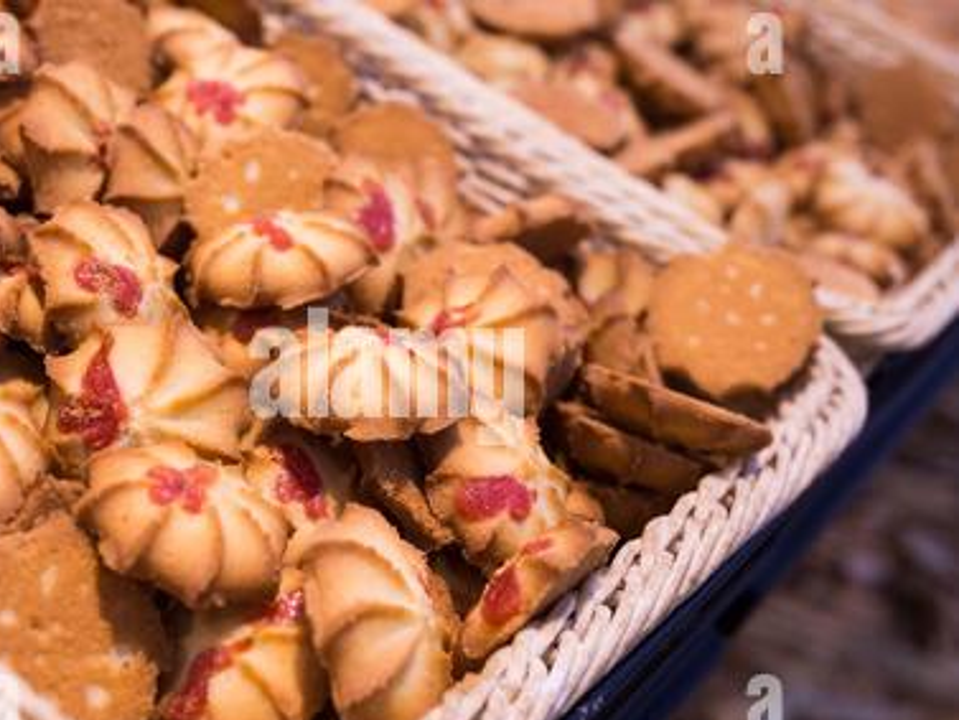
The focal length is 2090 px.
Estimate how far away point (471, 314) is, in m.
0.495
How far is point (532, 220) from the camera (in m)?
0.544
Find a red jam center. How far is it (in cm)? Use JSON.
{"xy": [95, 405], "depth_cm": 44.5}
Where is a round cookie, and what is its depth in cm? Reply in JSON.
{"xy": [67, 624], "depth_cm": 42.3}
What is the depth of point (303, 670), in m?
0.430
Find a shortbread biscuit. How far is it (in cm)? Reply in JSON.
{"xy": [375, 622], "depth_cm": 42.1}
